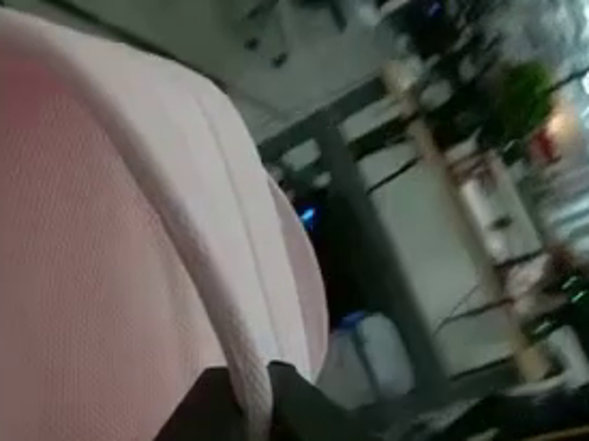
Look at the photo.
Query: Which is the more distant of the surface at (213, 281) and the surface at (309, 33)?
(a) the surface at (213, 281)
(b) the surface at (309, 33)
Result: b
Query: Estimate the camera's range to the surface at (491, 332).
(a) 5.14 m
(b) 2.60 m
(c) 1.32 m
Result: b
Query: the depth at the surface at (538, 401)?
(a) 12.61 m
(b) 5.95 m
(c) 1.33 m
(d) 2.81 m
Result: d
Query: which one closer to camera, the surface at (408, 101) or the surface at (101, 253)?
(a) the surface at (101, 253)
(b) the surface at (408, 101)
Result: a
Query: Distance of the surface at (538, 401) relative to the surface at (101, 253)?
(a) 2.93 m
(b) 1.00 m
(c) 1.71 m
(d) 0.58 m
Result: a
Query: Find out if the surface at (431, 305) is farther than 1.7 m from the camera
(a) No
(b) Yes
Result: b
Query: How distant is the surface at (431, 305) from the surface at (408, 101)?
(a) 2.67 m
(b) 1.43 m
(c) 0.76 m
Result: c
